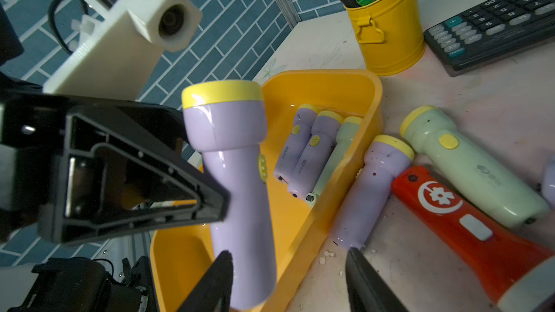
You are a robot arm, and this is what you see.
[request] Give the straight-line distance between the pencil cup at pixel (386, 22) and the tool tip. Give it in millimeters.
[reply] Approx. 304 mm
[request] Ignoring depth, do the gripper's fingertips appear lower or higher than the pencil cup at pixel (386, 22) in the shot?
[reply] Lower
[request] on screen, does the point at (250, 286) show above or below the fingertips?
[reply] Below
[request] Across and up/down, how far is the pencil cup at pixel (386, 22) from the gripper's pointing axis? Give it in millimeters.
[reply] Right by 137 mm; up by 93 mm
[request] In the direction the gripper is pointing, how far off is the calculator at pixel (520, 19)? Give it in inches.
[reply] Approx. 8.5 in
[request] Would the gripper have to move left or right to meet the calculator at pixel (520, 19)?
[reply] Right
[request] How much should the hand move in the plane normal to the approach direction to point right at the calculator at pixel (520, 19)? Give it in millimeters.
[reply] Right by 275 mm; up by 95 mm
